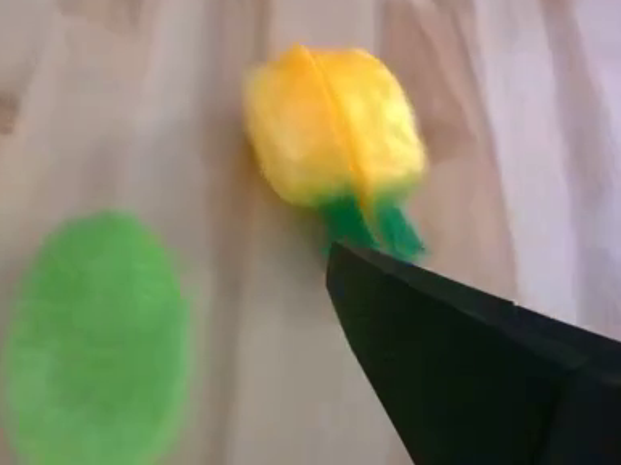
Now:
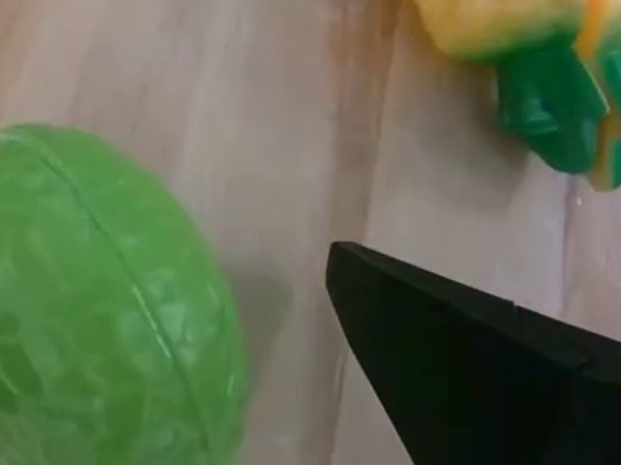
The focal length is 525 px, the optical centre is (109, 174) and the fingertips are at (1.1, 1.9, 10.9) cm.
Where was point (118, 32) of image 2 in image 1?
[50, 194]
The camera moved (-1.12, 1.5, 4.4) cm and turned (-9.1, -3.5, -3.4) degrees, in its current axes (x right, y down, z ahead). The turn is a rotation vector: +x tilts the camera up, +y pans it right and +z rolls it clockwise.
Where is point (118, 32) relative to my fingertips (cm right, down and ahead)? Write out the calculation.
Same point in image 1: (50, 194)
Lens distortion: small
With the camera's turn undone = (50, 194) rotated by (9.1, 3.5, 3.4) degrees = (83, 108)
Shift in y = 108 − 32 = 76 px
Pixels from centre = 108 − 174 = -66 px
Depth = (focal length × move down − pixels from centre × move ahead) / shift = (525 × 1.5 − (-66) × 4.4) / 76 = (787.5 − (-290.4)) / 76 = 1077.9 / 76 = 14.2 cm
Right of the camera = (x − centre x) × depth / focal length = (118 − 109) × 14.2 / 525 = 0.2 cm
Down from the camera = (y − centre y) × depth / focal length = (32 − 174) × 14.2 / 525 = -3.8 cm
Offset = (right, down, depth) − fingertips = (0.2, -3.8, 14.2) − (1.1, 1.9, 10.9) = (-0.9, -5.7, 3.3) cm
Between the fingers? no
